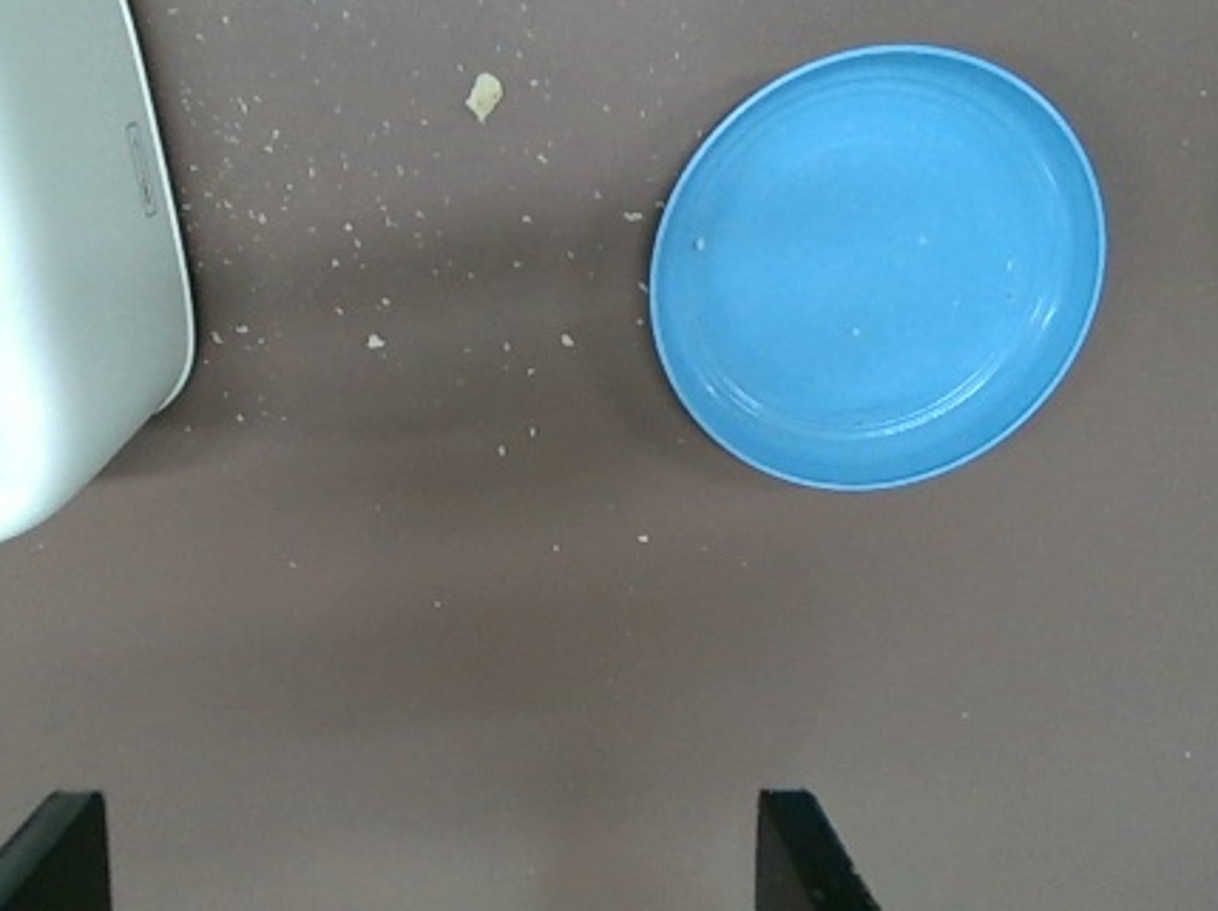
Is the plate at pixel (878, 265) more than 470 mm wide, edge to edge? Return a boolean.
False
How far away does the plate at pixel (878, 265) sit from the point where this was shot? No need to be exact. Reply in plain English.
495 mm.
